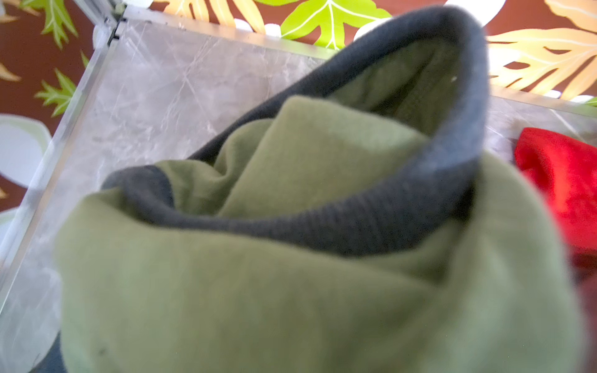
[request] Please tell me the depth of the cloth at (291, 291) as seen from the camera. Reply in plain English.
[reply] 5.3 centimeters or so.
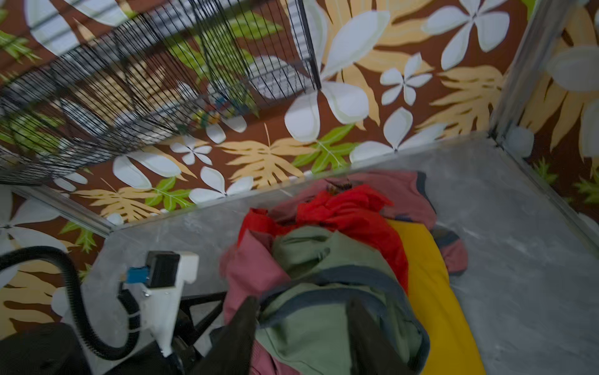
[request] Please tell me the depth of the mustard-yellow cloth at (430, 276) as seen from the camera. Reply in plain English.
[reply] 31.3 centimeters or so.
